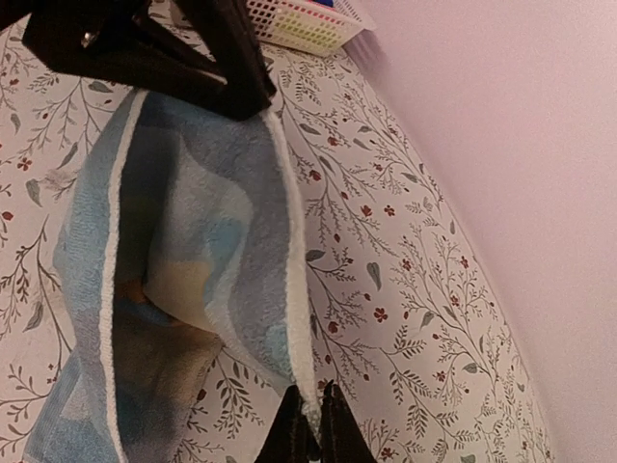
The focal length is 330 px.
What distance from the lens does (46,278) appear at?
0.634 feet

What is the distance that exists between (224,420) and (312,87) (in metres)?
0.444

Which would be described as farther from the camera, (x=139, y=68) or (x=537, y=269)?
(x=537, y=269)

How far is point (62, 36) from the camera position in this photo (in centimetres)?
6.6

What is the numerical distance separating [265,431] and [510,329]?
15.87 inches

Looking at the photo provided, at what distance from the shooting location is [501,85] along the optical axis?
0.395m

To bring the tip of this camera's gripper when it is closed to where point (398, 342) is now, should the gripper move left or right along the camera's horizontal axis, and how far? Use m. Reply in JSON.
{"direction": "right", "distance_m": 0.091}

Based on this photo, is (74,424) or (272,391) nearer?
(74,424)

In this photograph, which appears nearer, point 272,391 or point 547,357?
point 272,391

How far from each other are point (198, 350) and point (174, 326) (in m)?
0.024

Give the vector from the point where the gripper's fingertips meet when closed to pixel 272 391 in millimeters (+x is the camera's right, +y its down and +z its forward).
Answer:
(-32, 77, 147)

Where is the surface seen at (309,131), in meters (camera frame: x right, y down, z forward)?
(0.000, -0.125, 0.409)

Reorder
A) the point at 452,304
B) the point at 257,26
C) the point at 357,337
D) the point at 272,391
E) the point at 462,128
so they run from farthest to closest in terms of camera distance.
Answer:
the point at 462,128 > the point at 257,26 > the point at 452,304 > the point at 357,337 > the point at 272,391

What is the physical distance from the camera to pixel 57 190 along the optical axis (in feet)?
0.737

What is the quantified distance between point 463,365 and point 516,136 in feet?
1.058

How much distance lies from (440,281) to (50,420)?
42.7 centimetres

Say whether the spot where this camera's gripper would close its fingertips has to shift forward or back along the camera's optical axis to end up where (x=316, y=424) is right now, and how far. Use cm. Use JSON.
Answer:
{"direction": "back", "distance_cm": 1.7}

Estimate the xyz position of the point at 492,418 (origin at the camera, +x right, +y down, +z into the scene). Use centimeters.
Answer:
(23.4, 24.3, 33.0)

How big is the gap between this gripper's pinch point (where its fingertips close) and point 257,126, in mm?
91

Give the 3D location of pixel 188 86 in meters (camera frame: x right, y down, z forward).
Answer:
(-0.039, -0.046, 0.095)

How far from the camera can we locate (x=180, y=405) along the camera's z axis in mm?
194

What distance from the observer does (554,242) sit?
37.6cm

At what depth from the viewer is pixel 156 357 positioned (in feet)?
0.658

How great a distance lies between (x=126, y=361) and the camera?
188 mm

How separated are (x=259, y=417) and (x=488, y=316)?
350mm

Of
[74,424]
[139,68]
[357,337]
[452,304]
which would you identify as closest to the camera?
[139,68]

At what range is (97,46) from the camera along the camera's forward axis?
0.255 feet
